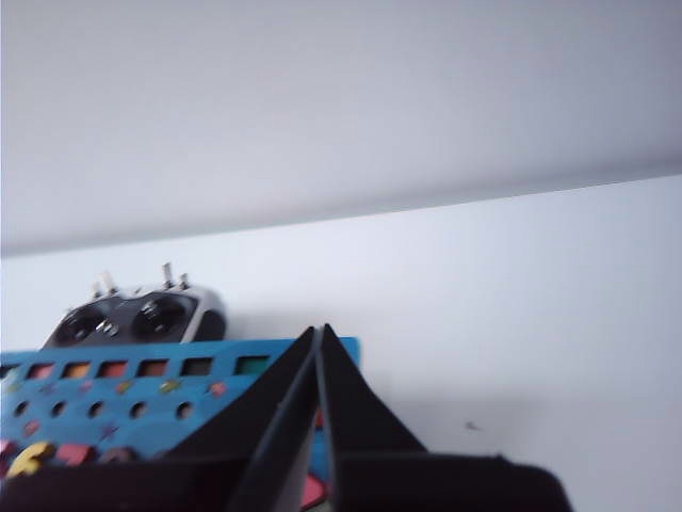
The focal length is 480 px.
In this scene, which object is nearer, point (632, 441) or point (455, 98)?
point (632, 441)

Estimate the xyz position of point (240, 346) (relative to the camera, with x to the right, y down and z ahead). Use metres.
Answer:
(-0.078, 0.067, 0.354)

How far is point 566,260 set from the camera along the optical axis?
42.2 cm

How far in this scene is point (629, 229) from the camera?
430mm

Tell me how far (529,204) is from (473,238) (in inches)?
2.94

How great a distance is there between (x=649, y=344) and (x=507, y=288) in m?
0.112

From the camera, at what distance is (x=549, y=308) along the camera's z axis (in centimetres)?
38.5

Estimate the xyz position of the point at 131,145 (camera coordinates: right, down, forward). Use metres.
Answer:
(-0.285, -0.144, 0.644)

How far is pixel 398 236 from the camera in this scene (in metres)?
0.528

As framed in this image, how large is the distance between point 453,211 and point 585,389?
0.256m

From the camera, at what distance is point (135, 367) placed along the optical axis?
14.69 inches

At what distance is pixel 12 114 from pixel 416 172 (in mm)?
552

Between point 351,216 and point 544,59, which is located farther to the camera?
point 351,216

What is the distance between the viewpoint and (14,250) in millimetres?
787

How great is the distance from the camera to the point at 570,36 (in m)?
0.433

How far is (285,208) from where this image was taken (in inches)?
25.40

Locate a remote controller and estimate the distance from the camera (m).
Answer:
[140,316], 0.427 m

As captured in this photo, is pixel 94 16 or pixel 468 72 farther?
pixel 94 16
